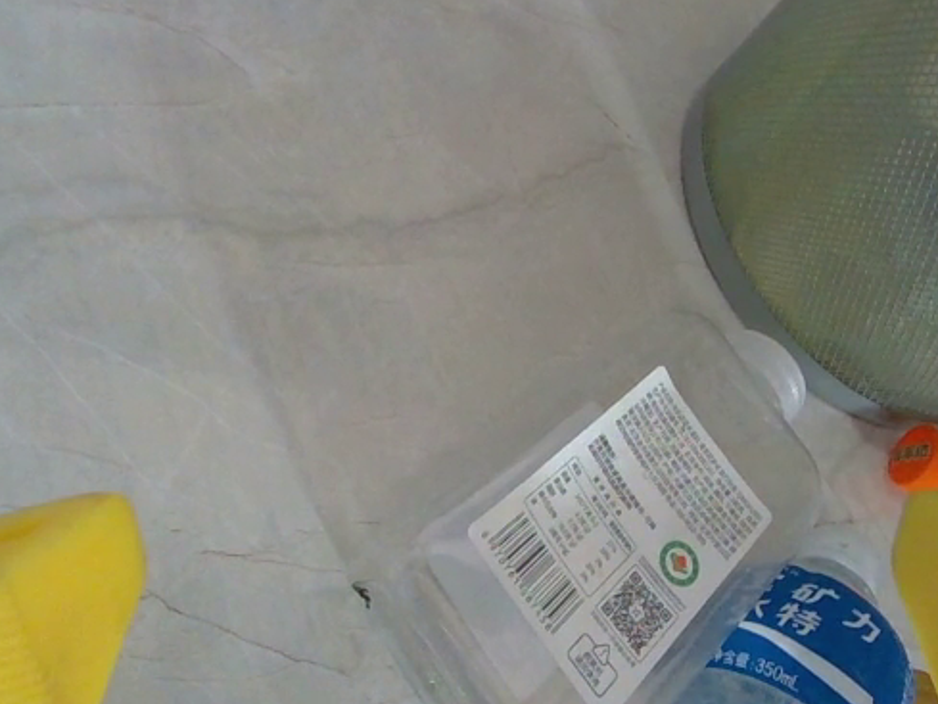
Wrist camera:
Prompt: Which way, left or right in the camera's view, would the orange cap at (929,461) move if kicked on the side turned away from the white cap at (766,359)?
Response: left

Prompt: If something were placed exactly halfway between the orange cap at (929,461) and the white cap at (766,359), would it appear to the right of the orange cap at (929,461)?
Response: no

